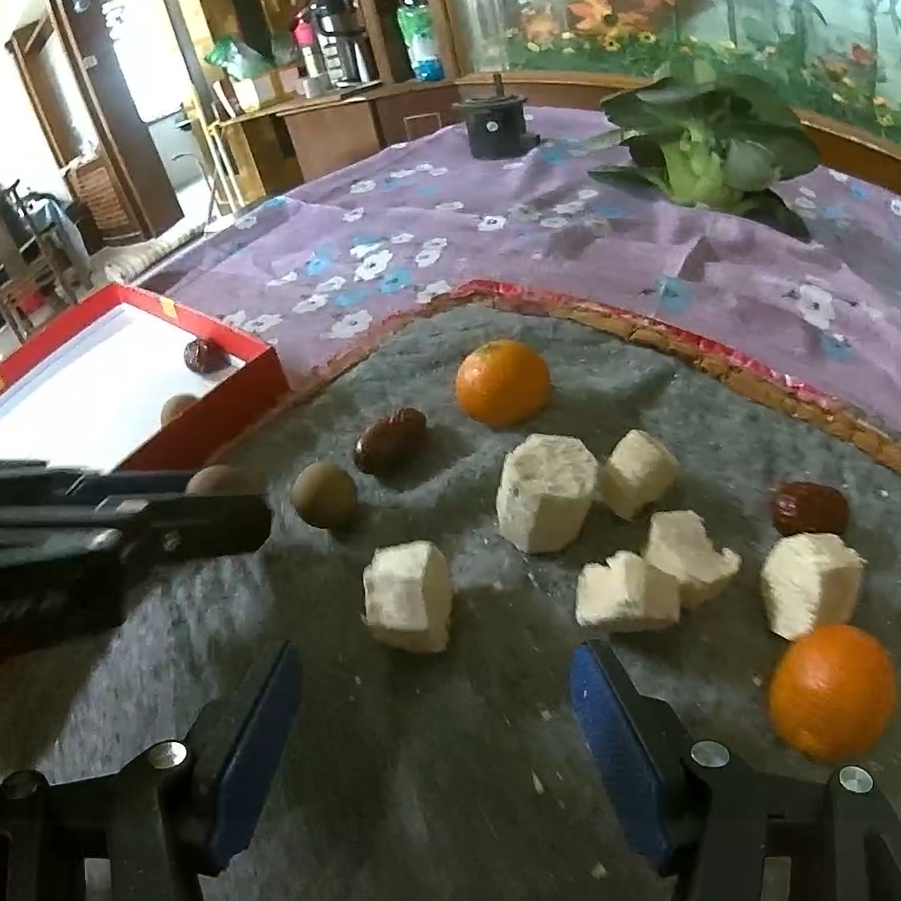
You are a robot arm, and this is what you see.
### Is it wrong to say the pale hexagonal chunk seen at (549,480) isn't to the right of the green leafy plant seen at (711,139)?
no

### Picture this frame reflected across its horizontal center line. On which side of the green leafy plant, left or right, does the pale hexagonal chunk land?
left

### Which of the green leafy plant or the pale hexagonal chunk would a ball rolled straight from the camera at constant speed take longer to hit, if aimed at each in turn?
the green leafy plant

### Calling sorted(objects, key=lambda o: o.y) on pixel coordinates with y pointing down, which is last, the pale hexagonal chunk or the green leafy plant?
the pale hexagonal chunk

